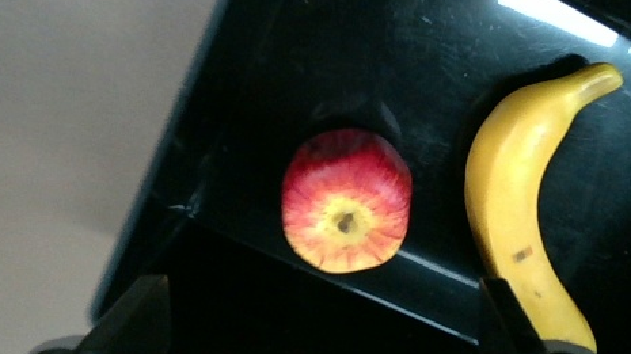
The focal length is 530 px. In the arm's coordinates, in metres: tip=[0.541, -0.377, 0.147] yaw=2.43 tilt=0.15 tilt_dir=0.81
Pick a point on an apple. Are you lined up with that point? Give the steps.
Apple: pixel (346, 201)
Going straight down, the gripper lands at: (336, 194)
Offset right in the image ≈ 0.005 m
Offset up in the image ≈ -0.004 m
Image right, in the arm's axes = (cos(yaw), sin(yaw)) = (cos(2.43), sin(2.43)) = (-0.757, 0.653)
Image up, in the arm's axes = (-sin(yaw), cos(yaw)) = (-0.653, -0.757)
Move = offset right · image right + offset up · image up = 0.005 · (-0.757, 0.653) + (-0.004) · (-0.653, -0.757) = (-0.001, 0.006) m
Goal = tip + move = (0.541, -0.377) + (-0.001, 0.006) = (0.540, -0.371) m
Length of the move = √((-0.001)² + 0.006²) = 0.006 m
Lined up (within 0.02 m)? 0.006 < 0.02, so yes
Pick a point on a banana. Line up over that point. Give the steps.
Banana: pixel (516, 198)
Going straight down, the gripper lands at: (336, 194)
Offset right in the image ≈ 0.094 m
Offset up in the image ≈ -0.015 m
Image right, in the arm's axes = (cos(yaw), sin(yaw)) = (cos(2.43), sin(2.43)) = (-0.757, 0.653)
Image up, in the arm's axes = (-sin(yaw), cos(yaw)) = (-0.653, -0.757)
Move = offset right · image right + offset up · image up = 0.094 · (-0.757, 0.653) + (-0.015) · (-0.653, -0.757) = (-0.061, 0.073) m
Goal = tip + move = (0.541, -0.377) + (-0.061, 0.073) = (0.480, -0.304) m
Length of the move = √((-0.061)² + 0.073²) = 0.095 m
Already lined up (within 0.02 m)? 0.095 ≥ 0.02, so no
